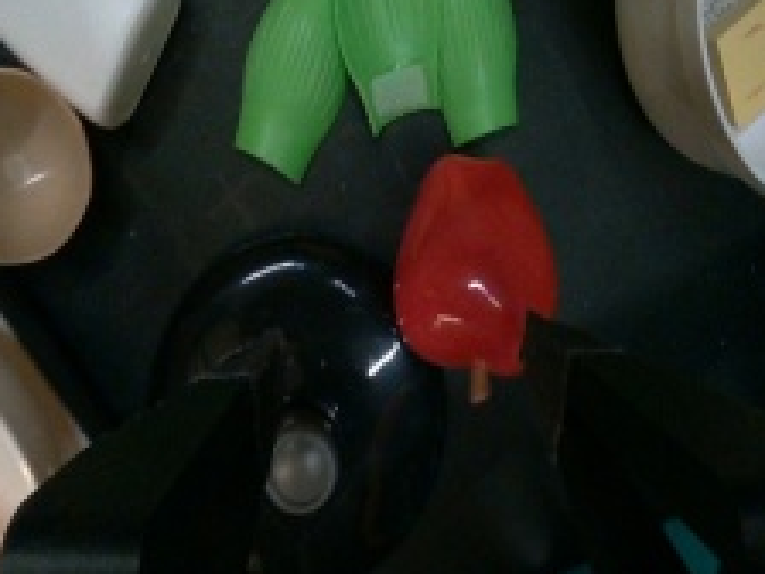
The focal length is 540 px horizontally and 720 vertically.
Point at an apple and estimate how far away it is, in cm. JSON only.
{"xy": [476, 254], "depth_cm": 15.4}
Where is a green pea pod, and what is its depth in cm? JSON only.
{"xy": [384, 39], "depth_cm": 17.0}
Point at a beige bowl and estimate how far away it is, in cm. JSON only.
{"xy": [8, 158], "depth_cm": 16.6}
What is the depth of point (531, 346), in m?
0.141
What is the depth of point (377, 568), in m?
0.224
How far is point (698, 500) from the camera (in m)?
0.079
